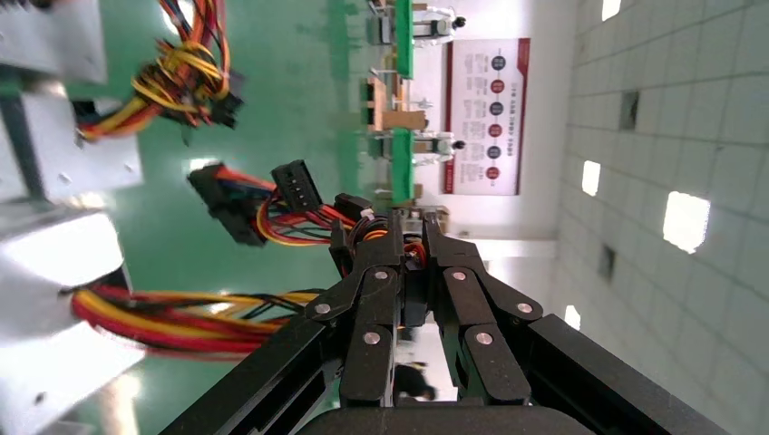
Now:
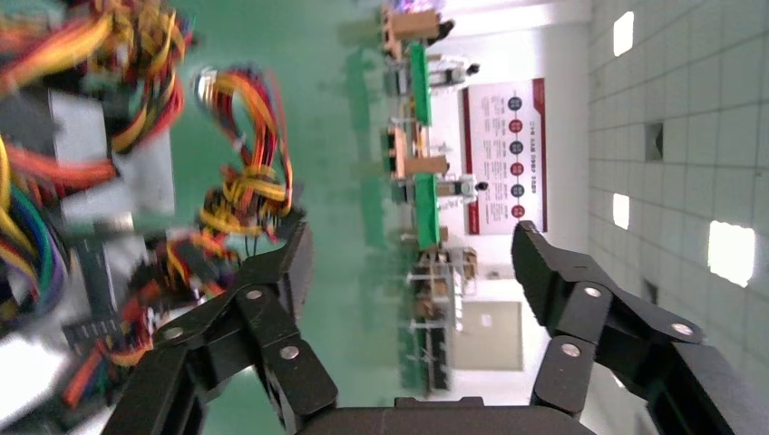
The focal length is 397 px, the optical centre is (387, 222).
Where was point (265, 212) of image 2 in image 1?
[201, 95]
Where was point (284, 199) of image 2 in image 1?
[219, 80]
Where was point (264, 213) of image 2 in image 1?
[200, 96]
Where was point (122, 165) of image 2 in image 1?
[41, 18]
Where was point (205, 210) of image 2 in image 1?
[136, 80]
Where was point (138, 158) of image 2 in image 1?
[60, 16]
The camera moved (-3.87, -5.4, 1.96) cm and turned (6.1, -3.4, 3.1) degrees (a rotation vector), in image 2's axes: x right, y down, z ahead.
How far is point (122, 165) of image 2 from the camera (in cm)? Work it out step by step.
Same point in image 1: (41, 18)
Lens distortion: small
Corrected for the turn = (41, 18) rotated by (-6.1, 3.4, -3.1) degrees = (86, 93)
Disparity in y = 93 - 165 = -72 px
Pixels from centre = 93 - 222 = -129 px
Depth = (focal length · move down - pixels from centre · move ahead) / disparity = (397 · (-5.4) - (-129) · 1.96) / (-72) = (-2143.8 - (-252.84)) / (-72) = -1890.96 / (-72) = 26.3 cm
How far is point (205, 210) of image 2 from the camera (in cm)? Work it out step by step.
Same point in image 1: (136, 80)
Lens distortion: small
Corrected for the turn = (136, 80) rotated by (-6.1, 3.4, -3.1) degrees = (169, 142)
Disparity in y = 142 - 210 = -68 px
Pixels from centre = 142 - 222 = -80 px
Depth = (focal length · move down - pixels from centre · move ahead) / disparity = (397 · (-5.4) - (-80) · 1.96) / (-68) = (-2143.8 - (-156.8)) / (-68) = -1987 / (-68) = 29.2 cm
